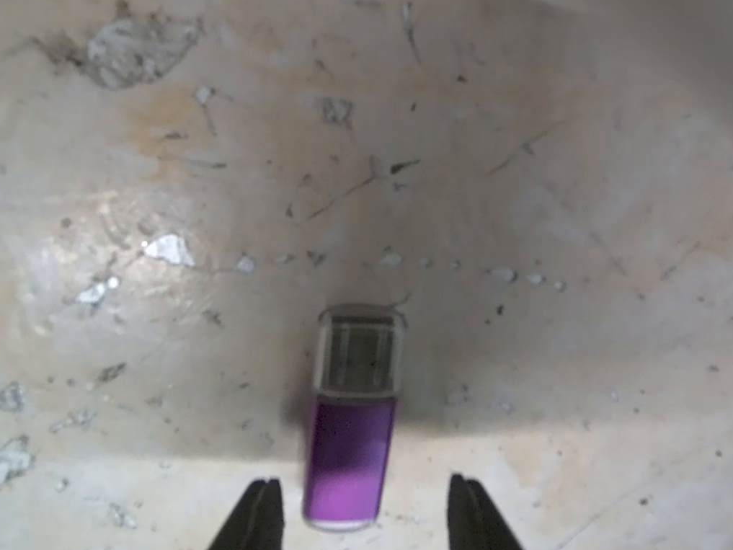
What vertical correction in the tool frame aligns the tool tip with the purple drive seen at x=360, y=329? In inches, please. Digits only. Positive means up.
1.4
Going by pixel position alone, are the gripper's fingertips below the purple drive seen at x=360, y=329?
yes
